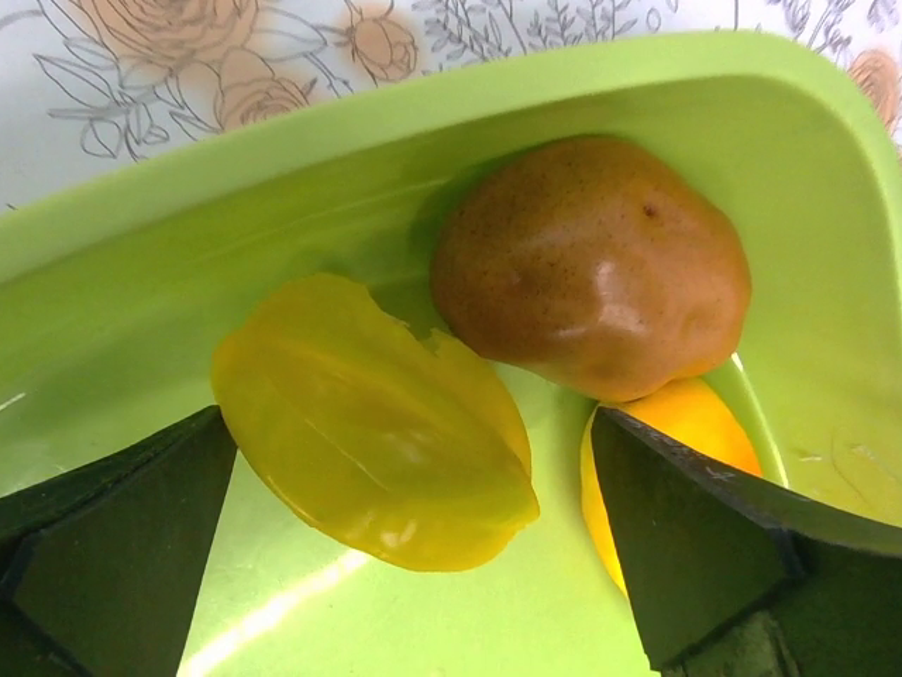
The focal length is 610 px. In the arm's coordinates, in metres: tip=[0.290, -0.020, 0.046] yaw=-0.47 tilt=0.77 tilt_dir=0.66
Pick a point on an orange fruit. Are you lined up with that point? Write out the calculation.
Orange fruit: pixel (684, 409)
Where the gripper would land, going straight down: (411, 421)
Error right in the picture ≈ 0.086 m
Error up in the picture ≈ -0.006 m
Picture right, in the arm's axes = (cos(yaw), sin(yaw)) = (cos(-0.47), sin(-0.47)) = (0.892, -0.453)
Picture up, in the arm's axes = (-sin(yaw), cos(yaw)) = (0.453, 0.892)
Move = error right · picture right + error up · picture up = 0.086 · (0.892, -0.453) + (-0.006) · (0.453, 0.892) = (0.074, -0.044) m
Target = tip + move = (0.290, -0.020) + (0.074, -0.044) = (0.364, -0.064) m
Length of the move = √(0.074² + (-0.044)²) = 0.086 m
Lined up (within 0.02 m)? 0.086 ≥ 0.02, so no
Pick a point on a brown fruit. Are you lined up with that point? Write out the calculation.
Brown fruit: pixel (589, 268)
Where the gripper would land, going straight down: (411, 421)
Error right in the picture ≈ 0.038 m
Error up in the picture ≈ 0.038 m
Picture right, in the arm's axes = (cos(yaw), sin(yaw)) = (cos(-0.47), sin(-0.47)) = (0.892, -0.453)
Picture up, in the arm's axes = (-sin(yaw), cos(yaw)) = (0.453, 0.892)
Move = error right · picture right + error up · picture up = 0.038 · (0.892, -0.453) + 0.038 · (0.453, 0.892) = (0.051, 0.017) m
Target = tip + move = (0.290, -0.020) + (0.051, 0.017) = (0.341, -0.003) m
Length of the move = √(0.051² + 0.017²) = 0.054 m
Lined up (within 0.02 m)? 0.054 ≥ 0.02, so no
